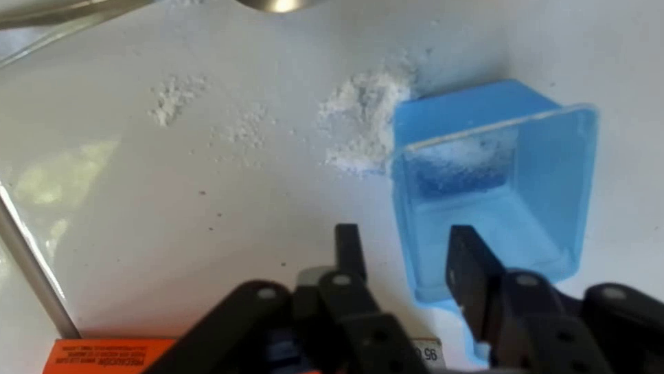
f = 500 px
Q: Tell me how much more distant the surface at (9,218) is than the surface at (569,368).
A: 14 centimeters.
Q: camera to the surface at (336,297) distance pls
A: Its depth is about 12 centimeters.
Q: Answer this for the image: the surface at (625,174) closer to the camera than the surface at (233,33)? Reply YES or NO.
A: NO
Q: What's the depth to the surface at (404,59)?
A: 18 centimeters.
Q: Give me the depth of the surface at (572,256).
A: That's 18 centimeters.
Q: Roughly how far is the surface at (625,174) from the surface at (572,256) in the actual scene?
A: 7 centimeters or so.
Q: I need the actual distance from the surface at (404,59) to the surface at (569,368), not the on-screen one.
A: About 12 centimeters apart.
